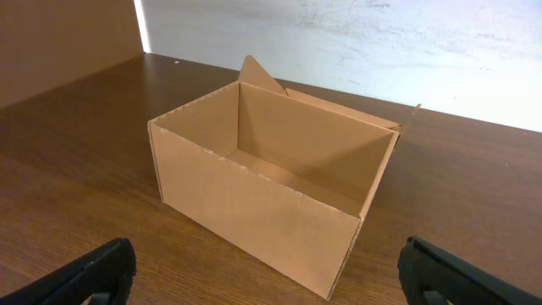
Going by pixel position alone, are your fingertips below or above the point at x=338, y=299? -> above
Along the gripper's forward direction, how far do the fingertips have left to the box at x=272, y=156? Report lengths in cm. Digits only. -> 25.1
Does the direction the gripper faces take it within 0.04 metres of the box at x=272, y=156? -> no
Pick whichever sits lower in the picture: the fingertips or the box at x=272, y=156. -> the fingertips
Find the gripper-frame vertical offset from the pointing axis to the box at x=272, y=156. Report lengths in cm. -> down by 9.0
